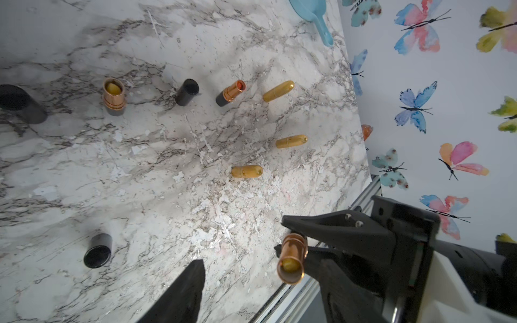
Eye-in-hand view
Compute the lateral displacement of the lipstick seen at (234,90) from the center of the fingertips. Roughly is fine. My estimate is 38 millimetres left.
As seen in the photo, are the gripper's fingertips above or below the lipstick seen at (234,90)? In the photo, the gripper's fingertips are below the lipstick seen at (234,90).
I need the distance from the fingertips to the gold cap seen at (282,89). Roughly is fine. roughly 293 millimetres
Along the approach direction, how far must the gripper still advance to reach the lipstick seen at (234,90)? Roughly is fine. About 217 millimetres.
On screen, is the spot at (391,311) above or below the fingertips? The spot at (391,311) appears below the fingertips in the image.
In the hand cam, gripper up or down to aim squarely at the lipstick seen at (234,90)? Needs to go up.
